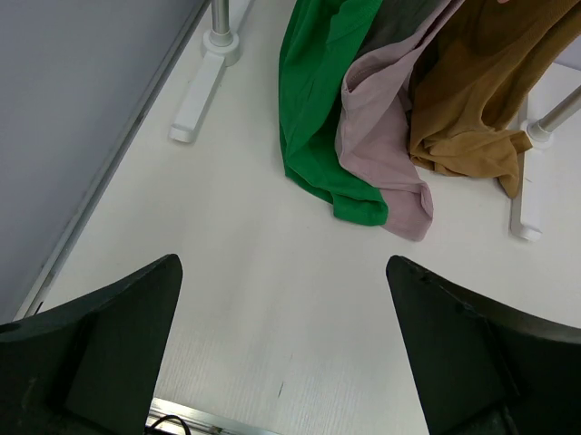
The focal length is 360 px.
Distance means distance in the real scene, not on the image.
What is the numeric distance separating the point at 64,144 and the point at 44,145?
0.029 m

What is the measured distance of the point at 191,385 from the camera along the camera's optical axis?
0.379 meters

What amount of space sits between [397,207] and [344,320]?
0.169 m

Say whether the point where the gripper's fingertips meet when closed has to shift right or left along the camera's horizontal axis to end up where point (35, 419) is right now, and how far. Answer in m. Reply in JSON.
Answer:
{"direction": "left", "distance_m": 0.048}

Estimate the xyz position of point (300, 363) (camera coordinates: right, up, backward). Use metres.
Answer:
(0.010, -0.163, -0.400)

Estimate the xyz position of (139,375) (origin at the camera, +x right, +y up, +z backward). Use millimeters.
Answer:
(-48, -49, -110)

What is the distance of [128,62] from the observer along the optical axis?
482 mm

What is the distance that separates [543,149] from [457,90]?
24.8 centimetres

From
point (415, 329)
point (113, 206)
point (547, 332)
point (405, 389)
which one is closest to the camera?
point (547, 332)

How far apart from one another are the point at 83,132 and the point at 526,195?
0.607 metres

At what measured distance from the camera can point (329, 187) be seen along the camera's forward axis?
0.455 metres

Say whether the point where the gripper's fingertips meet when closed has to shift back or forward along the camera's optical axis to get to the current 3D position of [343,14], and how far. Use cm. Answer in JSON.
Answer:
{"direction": "forward", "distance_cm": 15.3}

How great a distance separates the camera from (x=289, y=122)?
449 mm

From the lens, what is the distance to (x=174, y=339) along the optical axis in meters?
0.394

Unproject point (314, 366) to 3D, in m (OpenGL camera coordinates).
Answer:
(0.026, -0.166, -0.401)

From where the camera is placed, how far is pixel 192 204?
1.495 ft

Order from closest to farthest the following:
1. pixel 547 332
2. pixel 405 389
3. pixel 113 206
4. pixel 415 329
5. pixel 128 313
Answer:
pixel 547 332 → pixel 128 313 → pixel 415 329 → pixel 405 389 → pixel 113 206

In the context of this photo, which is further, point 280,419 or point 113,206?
point 113,206

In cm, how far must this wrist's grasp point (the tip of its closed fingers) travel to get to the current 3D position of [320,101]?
26.7

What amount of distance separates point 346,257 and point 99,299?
0.379 m

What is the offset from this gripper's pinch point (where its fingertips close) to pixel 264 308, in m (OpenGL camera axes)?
(-0.030, -0.085, -0.269)

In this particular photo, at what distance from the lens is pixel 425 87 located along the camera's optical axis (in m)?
0.487

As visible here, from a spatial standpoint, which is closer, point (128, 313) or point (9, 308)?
point (128, 313)

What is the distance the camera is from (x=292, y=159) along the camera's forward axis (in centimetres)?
44.4

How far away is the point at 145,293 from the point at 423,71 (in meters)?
0.547

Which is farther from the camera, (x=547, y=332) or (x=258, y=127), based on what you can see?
(x=258, y=127)

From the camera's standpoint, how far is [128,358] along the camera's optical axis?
10.3 cm
